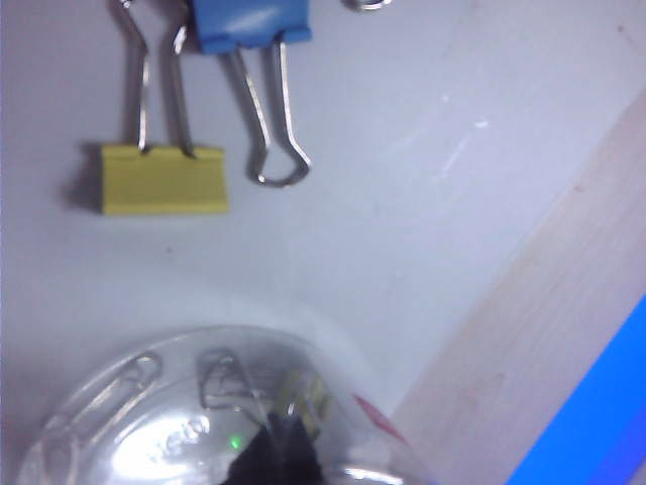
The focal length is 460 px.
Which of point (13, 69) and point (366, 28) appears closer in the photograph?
point (13, 69)

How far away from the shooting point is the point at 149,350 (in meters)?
0.117

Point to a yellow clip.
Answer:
(306,398)

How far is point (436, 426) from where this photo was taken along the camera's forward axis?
9.29 inches

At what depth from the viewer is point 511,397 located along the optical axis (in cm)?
25.0

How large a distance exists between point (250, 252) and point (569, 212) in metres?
0.182

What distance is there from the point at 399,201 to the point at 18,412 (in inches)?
4.33

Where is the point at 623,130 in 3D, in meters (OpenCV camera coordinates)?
(0.147, -0.057, 0.233)

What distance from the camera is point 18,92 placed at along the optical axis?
93mm

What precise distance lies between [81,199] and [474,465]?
241 millimetres

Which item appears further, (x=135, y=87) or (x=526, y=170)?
(x=526, y=170)

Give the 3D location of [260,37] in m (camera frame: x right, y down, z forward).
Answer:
(-0.016, -0.046, 0.103)

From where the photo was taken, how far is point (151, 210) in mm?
100

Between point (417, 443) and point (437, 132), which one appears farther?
point (417, 443)

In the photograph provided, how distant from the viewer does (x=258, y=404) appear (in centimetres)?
13.1

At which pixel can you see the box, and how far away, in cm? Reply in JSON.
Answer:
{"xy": [152, 444], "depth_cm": 12.5}

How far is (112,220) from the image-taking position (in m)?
0.106

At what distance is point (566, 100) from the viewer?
0.476ft

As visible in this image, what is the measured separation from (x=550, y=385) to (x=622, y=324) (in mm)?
57
